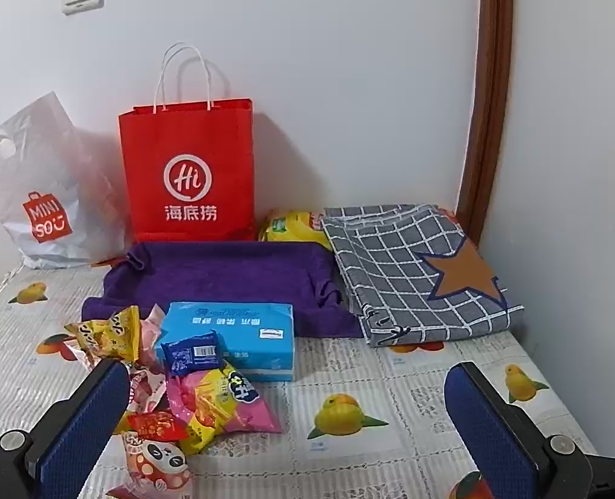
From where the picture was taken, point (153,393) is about 0.361 metres away.
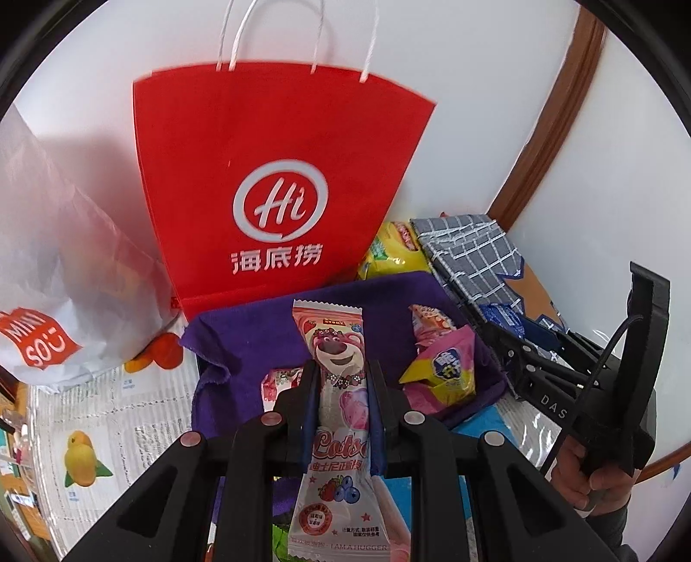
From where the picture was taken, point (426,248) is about 0.390 metres away.
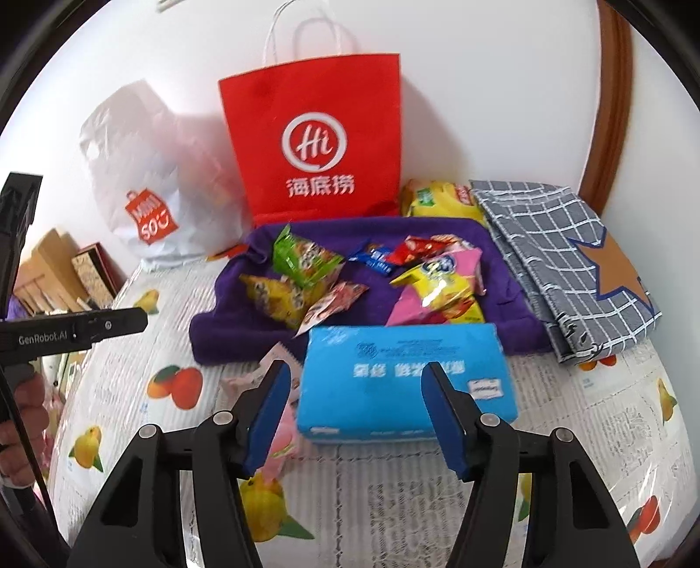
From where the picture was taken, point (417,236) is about 0.380 metres away.
